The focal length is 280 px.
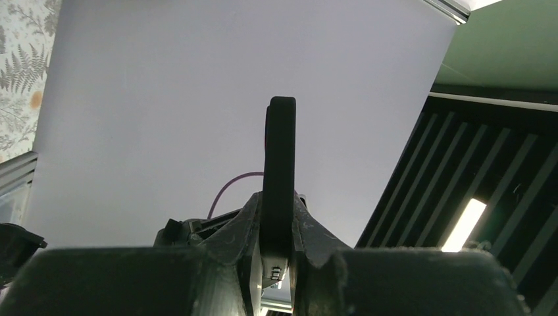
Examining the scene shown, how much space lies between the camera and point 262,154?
793 millimetres

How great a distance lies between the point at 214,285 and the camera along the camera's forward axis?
43 mm

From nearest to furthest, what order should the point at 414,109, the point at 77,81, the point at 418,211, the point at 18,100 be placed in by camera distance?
1. the point at 18,100
2. the point at 77,81
3. the point at 414,109
4. the point at 418,211

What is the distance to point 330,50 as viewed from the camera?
747 millimetres

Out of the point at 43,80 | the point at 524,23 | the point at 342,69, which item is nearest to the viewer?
the point at 43,80

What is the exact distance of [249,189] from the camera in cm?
81.8

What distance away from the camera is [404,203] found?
2.33 metres

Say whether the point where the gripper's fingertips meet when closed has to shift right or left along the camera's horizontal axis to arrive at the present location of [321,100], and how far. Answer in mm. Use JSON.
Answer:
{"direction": "right", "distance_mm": 115}

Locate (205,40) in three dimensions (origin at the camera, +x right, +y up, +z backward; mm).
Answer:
(-181, 292, -683)

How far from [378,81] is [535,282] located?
148.2 cm

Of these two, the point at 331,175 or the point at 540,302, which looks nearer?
the point at 331,175

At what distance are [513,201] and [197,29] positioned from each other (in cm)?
191.4

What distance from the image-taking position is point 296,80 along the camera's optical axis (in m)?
0.75

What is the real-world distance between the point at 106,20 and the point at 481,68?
1.75 metres

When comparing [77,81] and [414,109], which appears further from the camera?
[414,109]

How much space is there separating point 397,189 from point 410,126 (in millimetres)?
1741

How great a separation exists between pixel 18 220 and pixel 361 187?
3.015 ft

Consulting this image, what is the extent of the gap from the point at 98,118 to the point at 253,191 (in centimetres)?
43.5

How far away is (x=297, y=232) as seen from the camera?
0.293ft

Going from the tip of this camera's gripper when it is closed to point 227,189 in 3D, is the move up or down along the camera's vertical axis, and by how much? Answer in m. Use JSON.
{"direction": "down", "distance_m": 0.063}

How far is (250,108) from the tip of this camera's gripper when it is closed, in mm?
626

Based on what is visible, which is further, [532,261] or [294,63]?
[532,261]

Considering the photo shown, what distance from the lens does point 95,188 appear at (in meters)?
0.73

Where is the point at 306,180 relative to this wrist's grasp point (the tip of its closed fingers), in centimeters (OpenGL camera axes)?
(7.9, -3.8, -69.2)

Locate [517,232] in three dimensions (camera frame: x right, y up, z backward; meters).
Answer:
(1.316, -0.397, -1.552)

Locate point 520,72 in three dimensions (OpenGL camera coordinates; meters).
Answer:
(1.174, 0.436, -1.370)

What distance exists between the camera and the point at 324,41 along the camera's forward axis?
2.422 feet
